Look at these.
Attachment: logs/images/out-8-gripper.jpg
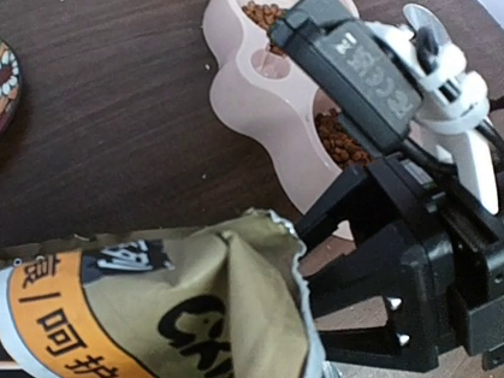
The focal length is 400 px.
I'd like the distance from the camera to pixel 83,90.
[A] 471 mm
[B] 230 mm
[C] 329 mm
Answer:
C
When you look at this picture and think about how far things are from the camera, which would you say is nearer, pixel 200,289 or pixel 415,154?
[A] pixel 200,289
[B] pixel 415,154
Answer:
A
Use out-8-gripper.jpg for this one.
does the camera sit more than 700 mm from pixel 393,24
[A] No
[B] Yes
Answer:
A
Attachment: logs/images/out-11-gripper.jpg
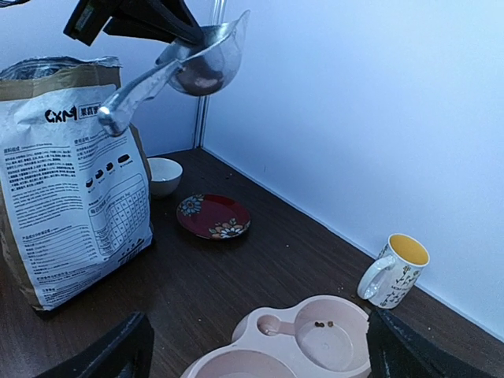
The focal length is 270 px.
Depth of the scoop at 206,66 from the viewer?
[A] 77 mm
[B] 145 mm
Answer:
B
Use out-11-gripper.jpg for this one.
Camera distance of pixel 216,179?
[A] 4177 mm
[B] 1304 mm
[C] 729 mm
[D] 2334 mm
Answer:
C
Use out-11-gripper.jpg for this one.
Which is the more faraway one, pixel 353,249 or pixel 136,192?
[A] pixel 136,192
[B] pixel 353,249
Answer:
B
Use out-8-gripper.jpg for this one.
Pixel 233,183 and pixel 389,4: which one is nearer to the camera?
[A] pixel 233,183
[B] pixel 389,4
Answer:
A
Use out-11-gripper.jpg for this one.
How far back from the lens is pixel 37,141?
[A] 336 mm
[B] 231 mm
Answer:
B
